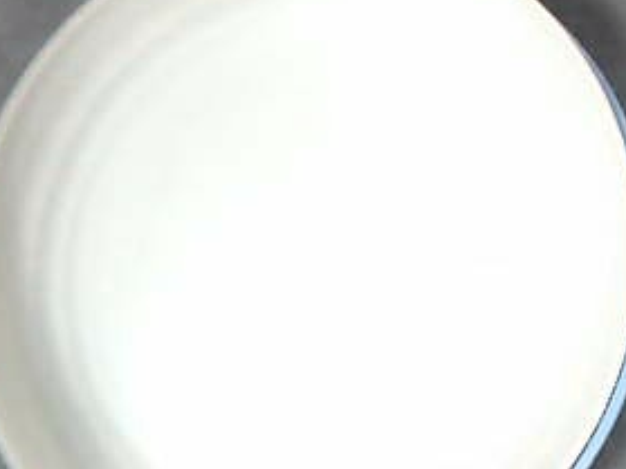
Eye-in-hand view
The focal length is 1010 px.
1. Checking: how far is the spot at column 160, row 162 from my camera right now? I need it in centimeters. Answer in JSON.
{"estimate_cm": 34.5}
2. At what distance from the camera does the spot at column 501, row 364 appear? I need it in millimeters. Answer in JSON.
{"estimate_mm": 292}
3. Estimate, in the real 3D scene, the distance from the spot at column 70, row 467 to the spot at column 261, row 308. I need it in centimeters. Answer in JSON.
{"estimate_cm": 7.6}
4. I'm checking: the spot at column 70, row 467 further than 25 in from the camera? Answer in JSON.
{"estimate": false}
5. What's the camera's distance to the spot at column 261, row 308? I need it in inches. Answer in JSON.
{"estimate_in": 12.7}
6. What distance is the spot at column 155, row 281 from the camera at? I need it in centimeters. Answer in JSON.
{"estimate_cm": 33.7}
